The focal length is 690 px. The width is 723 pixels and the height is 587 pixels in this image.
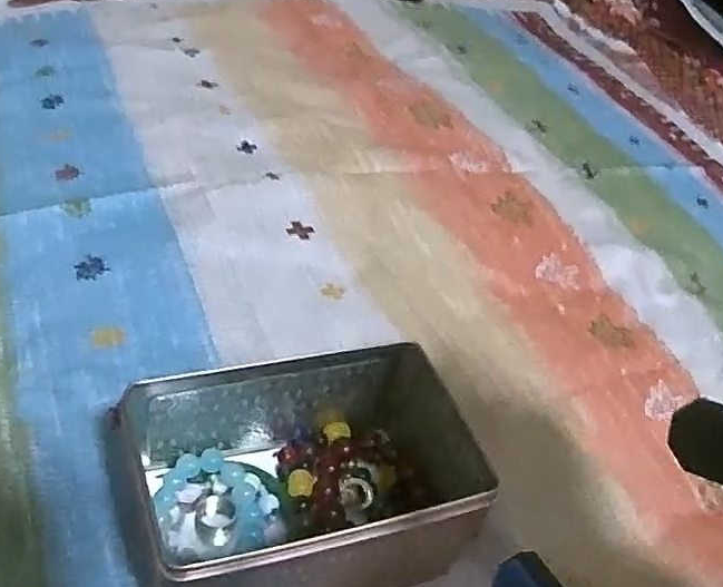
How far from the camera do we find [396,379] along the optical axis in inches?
13.24

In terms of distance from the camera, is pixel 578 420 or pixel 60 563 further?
pixel 578 420

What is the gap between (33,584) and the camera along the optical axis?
24.9 centimetres

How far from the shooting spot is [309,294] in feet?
1.395

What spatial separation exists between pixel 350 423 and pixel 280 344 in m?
0.070

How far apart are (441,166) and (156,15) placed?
386mm

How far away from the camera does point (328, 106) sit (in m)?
0.610

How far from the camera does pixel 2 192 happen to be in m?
0.445

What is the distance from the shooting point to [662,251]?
1.869ft

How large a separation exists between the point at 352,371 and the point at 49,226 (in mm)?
241

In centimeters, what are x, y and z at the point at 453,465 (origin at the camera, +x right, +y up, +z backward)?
(4.3, -7.5, -29.9)

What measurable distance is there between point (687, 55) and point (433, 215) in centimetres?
81.1

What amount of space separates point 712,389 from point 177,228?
15.48 inches

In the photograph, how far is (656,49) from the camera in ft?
3.363

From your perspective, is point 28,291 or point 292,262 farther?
point 292,262

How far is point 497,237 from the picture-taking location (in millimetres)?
518

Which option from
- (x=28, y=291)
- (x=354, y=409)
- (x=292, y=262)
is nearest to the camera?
(x=354, y=409)

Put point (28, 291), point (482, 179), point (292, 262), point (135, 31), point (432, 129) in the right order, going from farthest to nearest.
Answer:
point (135, 31) > point (432, 129) > point (482, 179) > point (292, 262) > point (28, 291)

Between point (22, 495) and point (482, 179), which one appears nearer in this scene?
point (22, 495)

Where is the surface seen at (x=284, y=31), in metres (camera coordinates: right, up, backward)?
(-0.075, 0.294, -0.727)

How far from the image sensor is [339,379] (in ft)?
1.067

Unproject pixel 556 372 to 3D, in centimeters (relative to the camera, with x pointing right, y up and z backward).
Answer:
(12.6, -4.7, -42.5)

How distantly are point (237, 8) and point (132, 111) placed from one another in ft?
0.943
